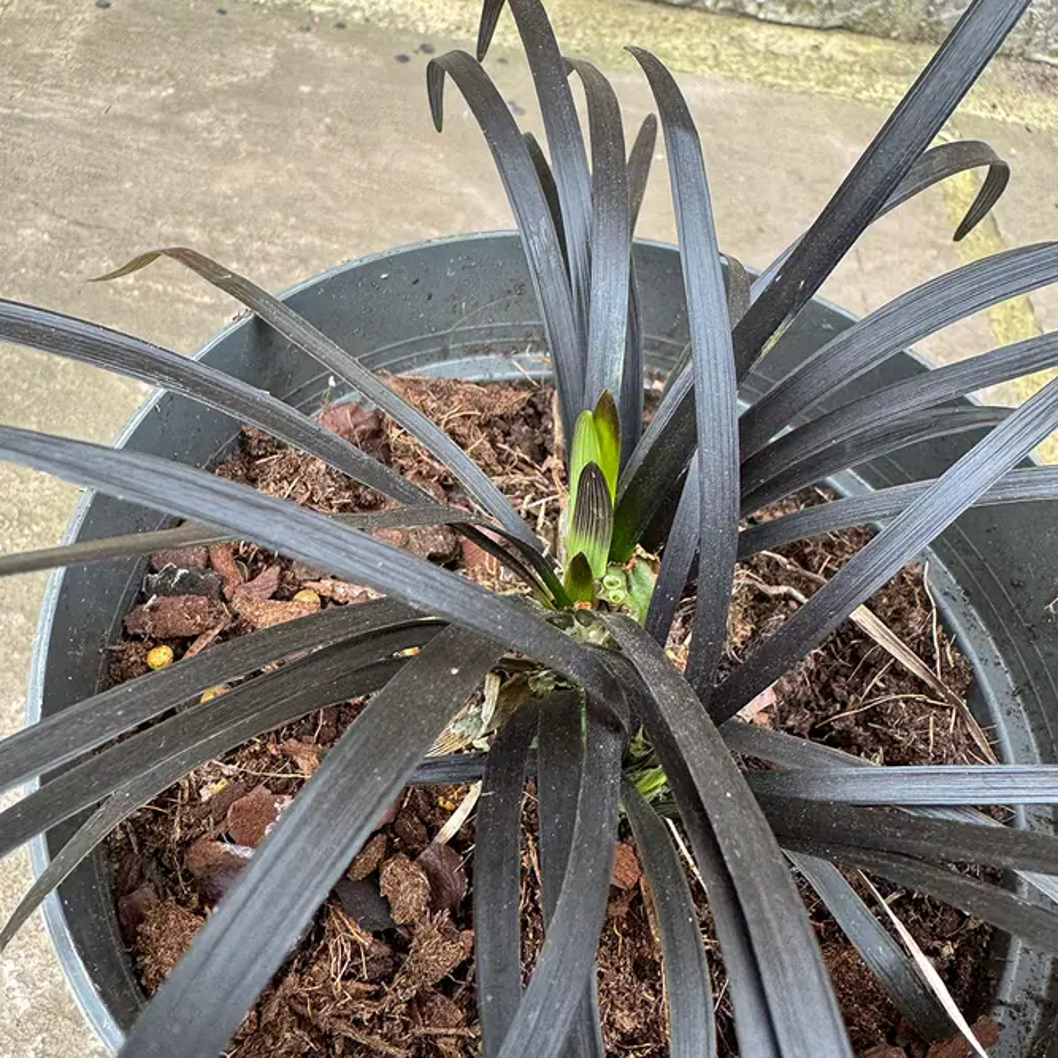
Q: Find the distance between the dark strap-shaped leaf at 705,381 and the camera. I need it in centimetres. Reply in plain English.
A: That's 20.4 cm.
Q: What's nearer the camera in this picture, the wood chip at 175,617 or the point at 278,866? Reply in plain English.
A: Pretty sure it's the point at 278,866.
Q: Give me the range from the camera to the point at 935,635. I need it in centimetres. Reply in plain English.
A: 28.0 cm.
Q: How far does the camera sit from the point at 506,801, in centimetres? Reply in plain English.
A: About 21.0 cm.
